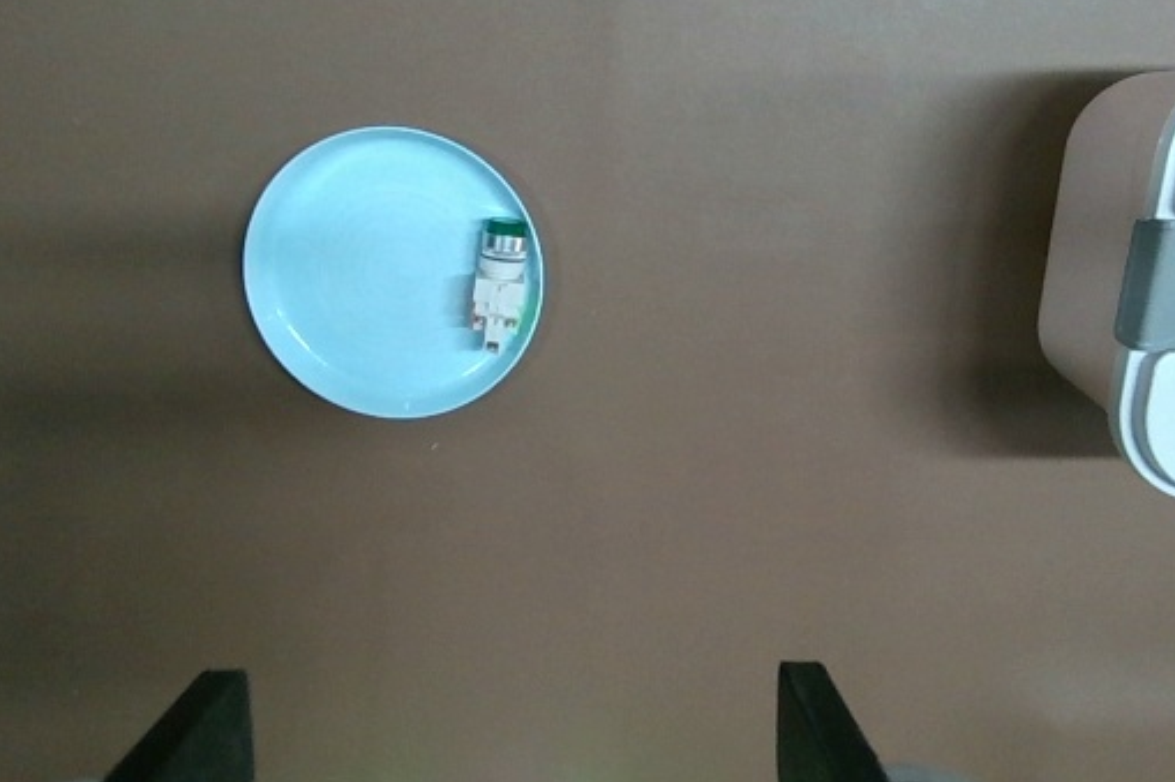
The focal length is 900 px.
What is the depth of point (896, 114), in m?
0.550
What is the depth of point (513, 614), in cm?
64.9
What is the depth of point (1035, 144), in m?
0.557
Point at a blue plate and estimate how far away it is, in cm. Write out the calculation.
Position in the image: (365, 229)
Endpoints: (243, 272), (543, 272)
Size in the image = 543 - 243 = 300 px
True size ~ 18.7 cm
Distance = focal length * true size / size in the image = 900 * 18.7 / 300 = 56.1 cm
